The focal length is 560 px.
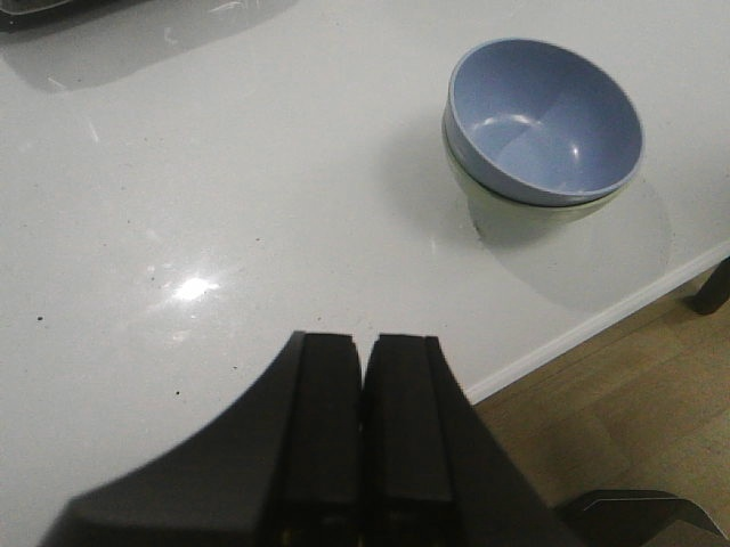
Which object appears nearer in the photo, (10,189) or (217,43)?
(10,189)

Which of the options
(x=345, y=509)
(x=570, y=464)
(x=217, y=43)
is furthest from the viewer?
(x=570, y=464)

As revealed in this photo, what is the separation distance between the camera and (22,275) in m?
0.41

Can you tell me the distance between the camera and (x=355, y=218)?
416 millimetres

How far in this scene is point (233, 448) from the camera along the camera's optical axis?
75 millimetres

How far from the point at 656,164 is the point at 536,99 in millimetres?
104

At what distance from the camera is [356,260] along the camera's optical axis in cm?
39.8

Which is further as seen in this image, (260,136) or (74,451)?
(260,136)

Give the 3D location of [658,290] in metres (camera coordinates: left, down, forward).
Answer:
(-0.196, 0.028, 0.378)

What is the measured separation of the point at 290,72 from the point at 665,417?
1045mm

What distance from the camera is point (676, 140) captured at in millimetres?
437

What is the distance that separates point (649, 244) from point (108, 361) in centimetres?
37.5

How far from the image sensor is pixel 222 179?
1.441 feet

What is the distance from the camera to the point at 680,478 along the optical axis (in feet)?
3.52

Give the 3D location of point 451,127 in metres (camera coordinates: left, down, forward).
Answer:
(-0.054, -0.077, 0.357)

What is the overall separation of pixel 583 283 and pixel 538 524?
33.9cm

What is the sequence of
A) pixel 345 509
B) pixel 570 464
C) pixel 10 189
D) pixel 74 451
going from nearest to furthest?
pixel 345 509, pixel 74 451, pixel 10 189, pixel 570 464

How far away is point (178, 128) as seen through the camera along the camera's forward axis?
0.47 meters

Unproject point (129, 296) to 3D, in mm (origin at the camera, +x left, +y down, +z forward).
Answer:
(165, 34, 393)

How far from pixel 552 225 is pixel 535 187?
0.09 m

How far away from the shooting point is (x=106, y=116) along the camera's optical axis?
48.0 centimetres

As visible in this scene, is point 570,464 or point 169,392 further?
point 570,464

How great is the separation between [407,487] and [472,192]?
30.8 centimetres
